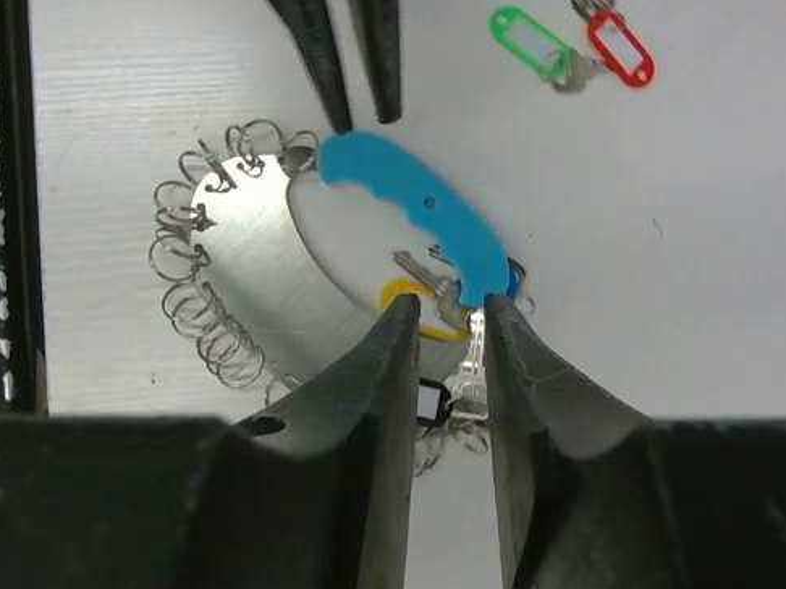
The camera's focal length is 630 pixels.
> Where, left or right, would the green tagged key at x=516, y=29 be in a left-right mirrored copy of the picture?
left
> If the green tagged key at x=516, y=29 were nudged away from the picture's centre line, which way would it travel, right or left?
right
